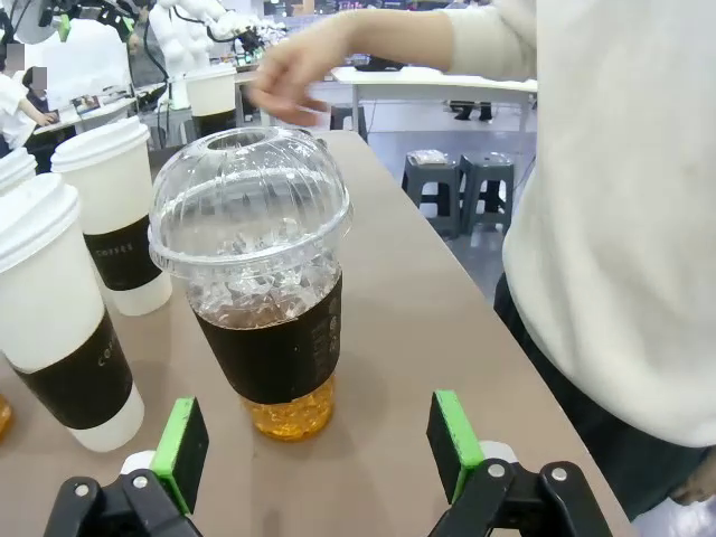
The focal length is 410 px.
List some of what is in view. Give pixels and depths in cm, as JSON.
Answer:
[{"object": "dome-lidded cup", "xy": [263, 291], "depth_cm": 15.8}]

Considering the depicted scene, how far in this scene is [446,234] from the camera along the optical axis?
2.264 m

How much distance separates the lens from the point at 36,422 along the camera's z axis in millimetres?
231

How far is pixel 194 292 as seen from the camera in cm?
16.4

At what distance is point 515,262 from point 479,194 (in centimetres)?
207.0

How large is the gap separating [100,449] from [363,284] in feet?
0.860

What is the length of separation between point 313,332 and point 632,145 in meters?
0.242

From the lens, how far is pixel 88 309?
184 mm

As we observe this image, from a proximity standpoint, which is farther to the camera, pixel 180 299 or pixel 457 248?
pixel 457 248

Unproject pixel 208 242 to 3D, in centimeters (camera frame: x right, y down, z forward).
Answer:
(-5.6, -1.4, 14.5)

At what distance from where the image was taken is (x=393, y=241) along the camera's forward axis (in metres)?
0.443

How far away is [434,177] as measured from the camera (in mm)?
2080

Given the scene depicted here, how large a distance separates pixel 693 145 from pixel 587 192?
0.101 metres

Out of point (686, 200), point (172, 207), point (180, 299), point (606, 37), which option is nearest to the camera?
point (172, 207)

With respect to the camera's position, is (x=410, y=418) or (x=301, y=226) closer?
(x=301, y=226)

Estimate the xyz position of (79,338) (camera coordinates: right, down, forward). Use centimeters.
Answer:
(-14.9, 3.2, 17.9)

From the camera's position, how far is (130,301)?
12.97 inches

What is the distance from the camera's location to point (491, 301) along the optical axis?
1.779 meters
